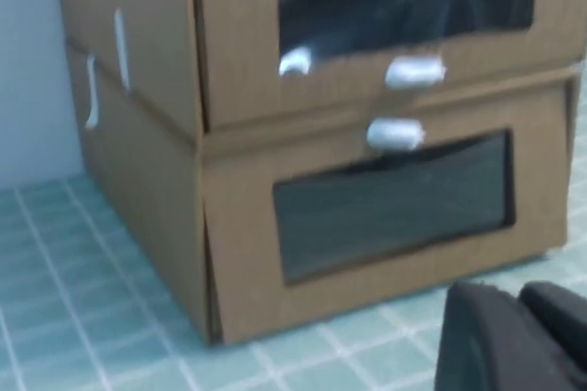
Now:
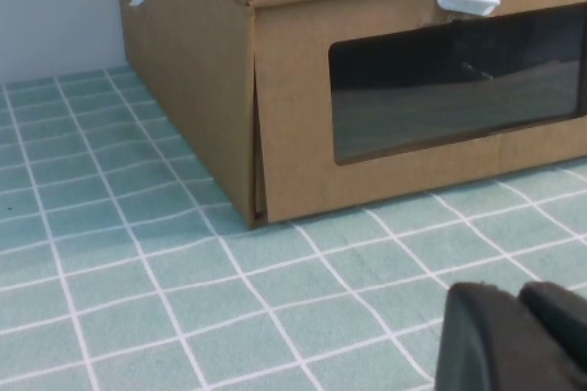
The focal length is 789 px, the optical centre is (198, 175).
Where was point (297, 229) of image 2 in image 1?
[253, 347]
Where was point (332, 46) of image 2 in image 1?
[275, 184]
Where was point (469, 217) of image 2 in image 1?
[412, 330]
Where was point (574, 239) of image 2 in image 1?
hidden
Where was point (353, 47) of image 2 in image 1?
[295, 181]
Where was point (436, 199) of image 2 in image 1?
[380, 311]
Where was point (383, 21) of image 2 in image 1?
[321, 157]
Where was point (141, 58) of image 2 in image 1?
[99, 170]
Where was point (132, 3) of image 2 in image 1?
[88, 123]
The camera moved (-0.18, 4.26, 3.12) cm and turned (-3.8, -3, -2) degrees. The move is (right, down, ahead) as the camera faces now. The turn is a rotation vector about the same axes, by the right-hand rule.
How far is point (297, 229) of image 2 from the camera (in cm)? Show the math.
Same point in image 1: (253, 347)
Lens distortion: small
Without the rotation = (253, 347) rotated by (3.8, 3, 2) degrees = (289, 296)
Parallax in y = 296 - 229 = 67 px
Pixels from centre = 296 - 175 = 121 px
Depth = (focal length * move down - pixels from centre * move ahead) / parallax = (789 * 4.26 - 121 * 3.12) / 67 = (3361.14 - 377.52) / 67 = 2983.62 / 67 = 44.5 cm
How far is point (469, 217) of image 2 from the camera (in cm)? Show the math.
Same point in image 1: (412, 330)
Lens distortion: small
Without the rotation = (412, 330) rotated by (3.8, 3, 2) degrees = (450, 286)
Parallax in y = 286 - 217 = 69 px
Pixels from centre = 286 - 175 = 111 px
Depth = (focal length * move down - pixels from centre * move ahead) / parallax = (789 * 4.26 - 111 * 3.12) / 69 = (3361.14 - 346.32) / 69 = 3014.82 / 69 = 43.7 cm
